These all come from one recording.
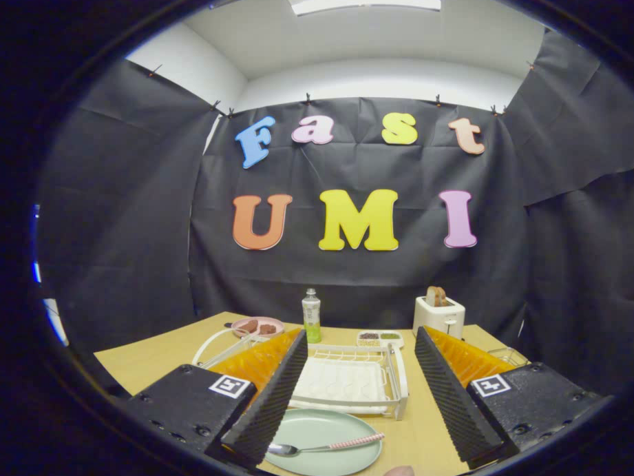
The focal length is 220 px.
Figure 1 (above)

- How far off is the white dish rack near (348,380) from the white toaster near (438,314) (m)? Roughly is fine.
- About 0.33m.
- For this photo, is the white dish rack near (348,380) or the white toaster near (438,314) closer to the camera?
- The white dish rack, it seems.
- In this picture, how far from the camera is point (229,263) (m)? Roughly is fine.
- About 1.05m.
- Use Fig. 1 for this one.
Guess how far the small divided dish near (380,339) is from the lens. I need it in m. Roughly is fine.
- 0.64m.
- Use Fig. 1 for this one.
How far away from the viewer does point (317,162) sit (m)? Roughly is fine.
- About 1.04m from the camera.
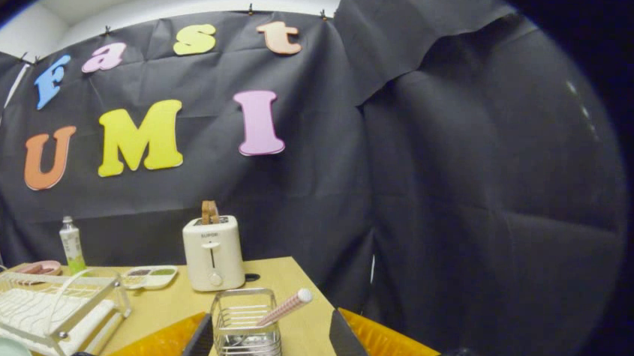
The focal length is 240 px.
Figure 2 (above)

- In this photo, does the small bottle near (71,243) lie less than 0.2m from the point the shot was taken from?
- no
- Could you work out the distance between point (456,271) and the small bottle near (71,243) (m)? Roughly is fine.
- It comes to 1.05m.
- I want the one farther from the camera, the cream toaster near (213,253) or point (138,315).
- The cream toaster near (213,253).
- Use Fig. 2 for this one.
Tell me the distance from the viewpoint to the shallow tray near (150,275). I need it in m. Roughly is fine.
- The depth is 0.46m.
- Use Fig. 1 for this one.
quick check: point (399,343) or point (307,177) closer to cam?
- Point (399,343), by the look of it.
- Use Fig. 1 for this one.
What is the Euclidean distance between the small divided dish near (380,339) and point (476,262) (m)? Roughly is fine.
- 0.60m or so.
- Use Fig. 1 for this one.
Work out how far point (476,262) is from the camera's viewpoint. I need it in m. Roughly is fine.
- It's roughly 0.81m from the lens.
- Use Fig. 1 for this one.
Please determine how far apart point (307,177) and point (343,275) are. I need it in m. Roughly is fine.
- Estimated: 0.55m.
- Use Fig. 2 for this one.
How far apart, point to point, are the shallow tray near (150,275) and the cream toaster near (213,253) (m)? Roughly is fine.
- About 0.25m, straight-line.
